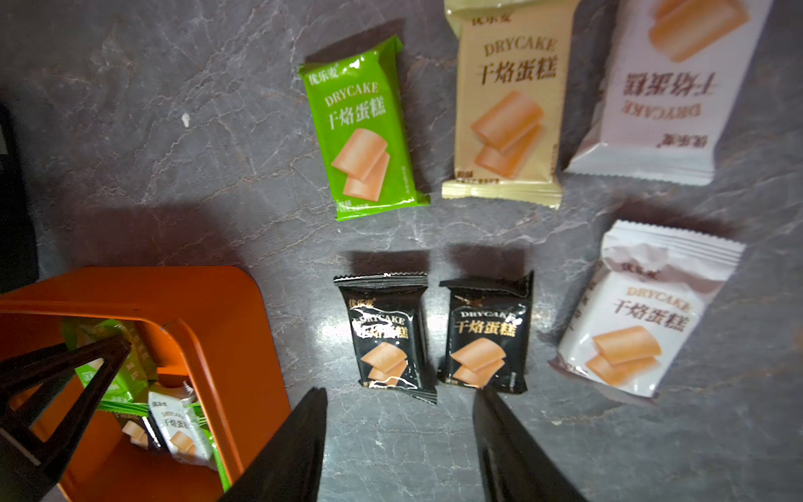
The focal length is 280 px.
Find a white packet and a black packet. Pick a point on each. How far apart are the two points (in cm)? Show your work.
White packet: at (665, 269), depth ≈ 13.0 cm
Black packet: at (383, 297), depth ≈ 16.3 cm
Offset across the image ≈ 13.3 cm
Depth offset = 16.3 − 13.0 = 3.3 cm
Distance = √(offset across the image² + depth offset²) = √(13.3² + 3.3²) = 13.7 cm
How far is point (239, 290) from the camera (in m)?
0.186
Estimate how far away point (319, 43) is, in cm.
14.2
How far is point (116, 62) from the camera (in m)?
0.169
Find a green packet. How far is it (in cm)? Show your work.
Pixel: (352, 86)
Opposite edges: (318, 137), (403, 121)
Size in the image = √((403 − 318)² + (137 − 121)²) = 86 px
Actual size ≈ 4.4 cm
Distance from the camera = focal length × actual size / size in the image = 280 × 4.4 / 86 = 14.3 cm
